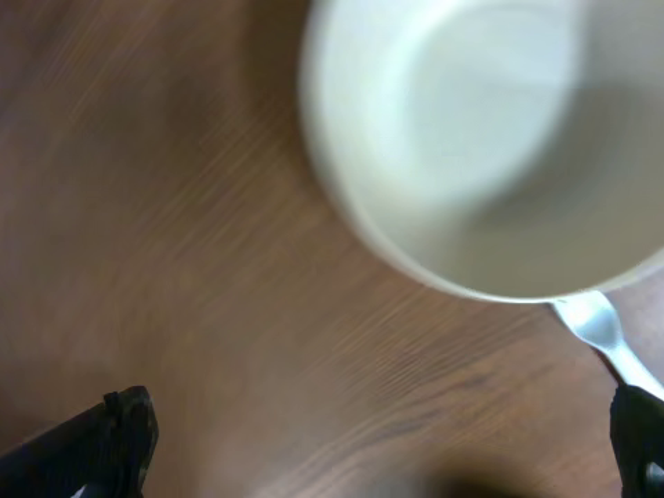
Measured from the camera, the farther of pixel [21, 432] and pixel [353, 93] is pixel [21, 432].
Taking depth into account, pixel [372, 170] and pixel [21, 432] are 0.320 meters apart.
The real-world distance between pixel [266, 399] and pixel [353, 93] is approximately 0.196 meters.
